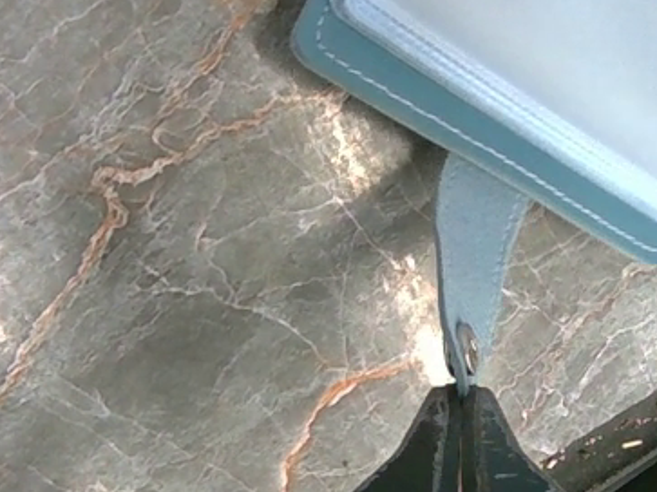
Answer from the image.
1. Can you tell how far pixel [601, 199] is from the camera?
~0.174 meters
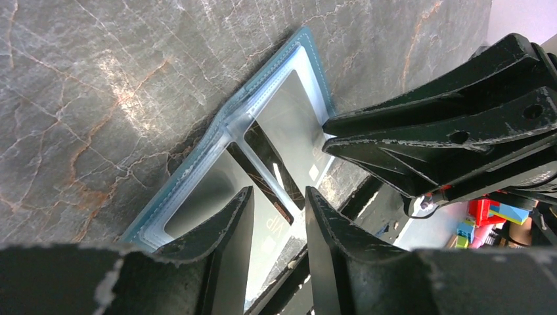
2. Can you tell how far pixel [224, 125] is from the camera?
~0.149 meters
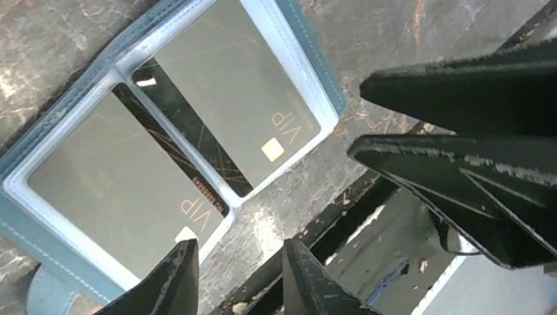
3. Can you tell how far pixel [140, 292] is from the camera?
~0.098 meters
